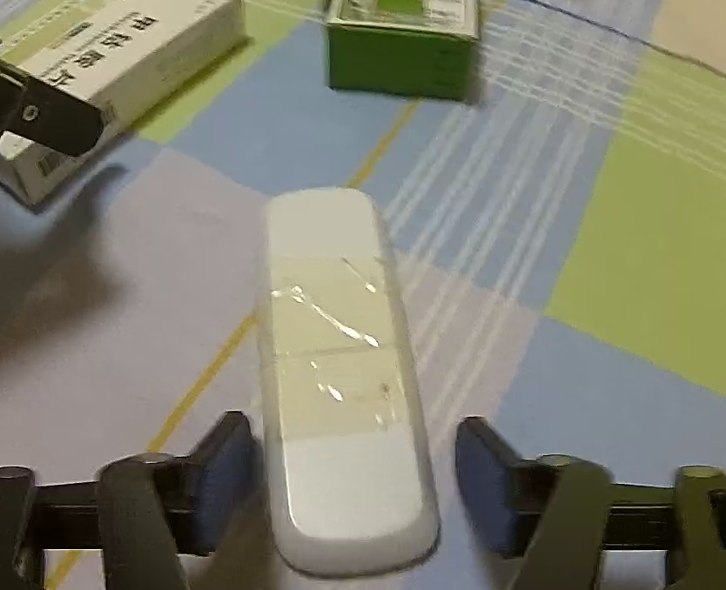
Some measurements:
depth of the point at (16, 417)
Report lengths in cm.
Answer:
16.8 centimetres
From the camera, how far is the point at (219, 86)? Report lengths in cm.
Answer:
24.7 centimetres
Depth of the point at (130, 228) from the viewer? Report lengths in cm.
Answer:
20.6 centimetres
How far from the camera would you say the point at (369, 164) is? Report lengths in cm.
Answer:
22.4 centimetres
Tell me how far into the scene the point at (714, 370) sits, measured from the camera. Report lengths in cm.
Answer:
18.1 centimetres
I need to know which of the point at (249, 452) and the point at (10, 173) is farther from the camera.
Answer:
The point at (10, 173)
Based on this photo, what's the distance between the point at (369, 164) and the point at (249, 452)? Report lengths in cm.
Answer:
11.4 centimetres
